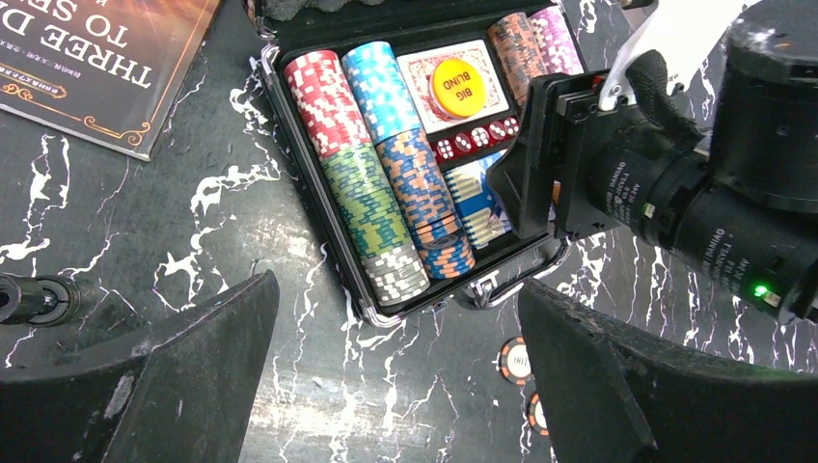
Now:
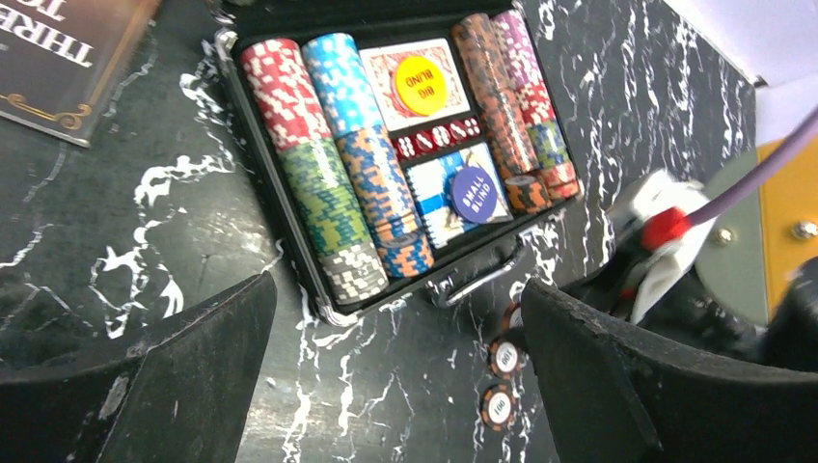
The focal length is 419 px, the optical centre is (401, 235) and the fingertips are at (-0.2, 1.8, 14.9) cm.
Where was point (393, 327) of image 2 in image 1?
[435, 328]
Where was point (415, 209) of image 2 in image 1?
[455, 211]
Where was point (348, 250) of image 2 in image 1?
[390, 252]
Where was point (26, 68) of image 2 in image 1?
[96, 93]
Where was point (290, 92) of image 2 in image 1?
[331, 100]
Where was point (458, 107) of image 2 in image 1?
[497, 107]
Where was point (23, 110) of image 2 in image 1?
[95, 130]
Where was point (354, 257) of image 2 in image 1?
[395, 259]
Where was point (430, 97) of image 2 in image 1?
[468, 99]
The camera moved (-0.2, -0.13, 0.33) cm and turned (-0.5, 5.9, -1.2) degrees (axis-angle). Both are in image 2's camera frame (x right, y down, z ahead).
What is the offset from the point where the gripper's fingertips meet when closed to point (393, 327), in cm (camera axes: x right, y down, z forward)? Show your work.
Same point in image 1: (435, 328)
Lens distortion: small
With the camera's turn undone = (435, 328) rotated by (0.5, -5.9, 1.2) degrees = (390, 324)
Shift in x = 390 − 393 = -3 px, too small to triangulate
Depth ≈ 33.8 cm
Right of the camera = (x − centre x) × depth ÷ focal length = (393 − 401) × 33.8 ÷ 419 = -0.6 cm
Down from the camera = (y − centre y) × depth ÷ focal length = (327 − 235) × 33.8 ÷ 419 = 7.4 cm
Offset = (right, down, depth) − fingertips = (-0.6, 7.4, 33.8) − (-0.2, 1.8, 14.9) = (-0.4, 5.6, 18.9) cm
Would the fingertips close on that exact spot? no
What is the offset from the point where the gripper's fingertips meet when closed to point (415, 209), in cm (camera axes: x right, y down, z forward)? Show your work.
Same point in image 1: (455, 211)
Lens distortion: small
With the camera's turn undone = (455, 211) rotated by (0.5, -5.9, 1.2) degrees = (412, 208)
Shift in x = 412 − 415 = -3 px, too small to triangulate
Depth ≈ 32.9 cm
Right of the camera = (x − centre x) × depth ÷ focal length = (415 − 401) × 32.9 ÷ 419 = 1.1 cm
Down from the camera = (y − centre y) × depth ÷ focal length = (209 − 235) × 32.9 ÷ 419 = -2.0 cm
Offset = (right, down, depth) − fingertips = (1.1, -2.0, 32.9) − (-0.2, 1.8, 14.9) = (1.3, -3.8, 18.0) cm
Would the fingertips close on that exact spot? no
